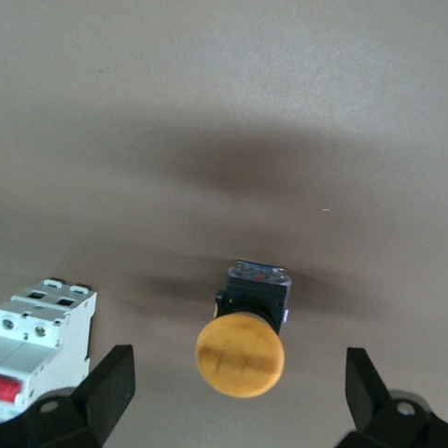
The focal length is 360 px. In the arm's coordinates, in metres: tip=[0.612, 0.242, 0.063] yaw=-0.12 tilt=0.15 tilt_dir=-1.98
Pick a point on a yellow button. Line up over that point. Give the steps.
Yellow button: at (239, 355)
Where the gripper would land: (243, 356)
Gap right in the picture ≈ -0.001 m
Gap up in the picture ≈ 0.007 m
Picture right, in the arm's axes = (cos(yaw), sin(yaw)) = (cos(-0.12), sin(-0.12)) = (0.993, -0.120)
Picture up, in the arm's axes = (-sin(yaw), cos(yaw)) = (0.120, 0.993)
Move = gap right × picture right + gap up × picture up = -0.001 × (0.993, -0.120) + 0.007 × (0.120, 0.993) = (0.000, 0.007) m
Goal = tip + move = (0.612, 0.242) + (0.000, 0.007) = (0.612, 0.249) m
Distance to move = √(0.000² + 0.007²) = 0.007 m
Lined up to begin with (within 0.02 m)? 0.007 < 0.02, so yes
